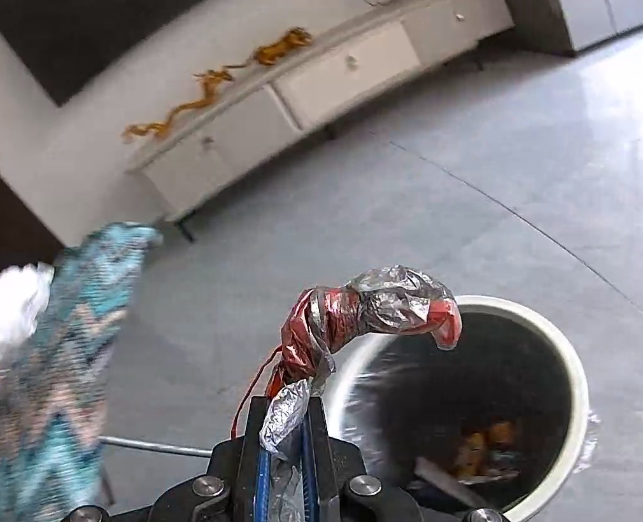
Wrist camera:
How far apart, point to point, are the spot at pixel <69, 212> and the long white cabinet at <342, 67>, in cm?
139.7

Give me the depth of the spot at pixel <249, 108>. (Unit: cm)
136.9

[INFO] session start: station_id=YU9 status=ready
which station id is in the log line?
The station id is YU9.

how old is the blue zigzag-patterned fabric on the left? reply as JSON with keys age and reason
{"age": null, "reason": "can't tell the fabric's age from a photo"}

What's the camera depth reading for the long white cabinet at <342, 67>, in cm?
139.0

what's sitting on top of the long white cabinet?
Golden animal-shaped figurines are on top of the cabinet.

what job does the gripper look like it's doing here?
It seems to be throwing a crumpled wrapper into a trash bin.

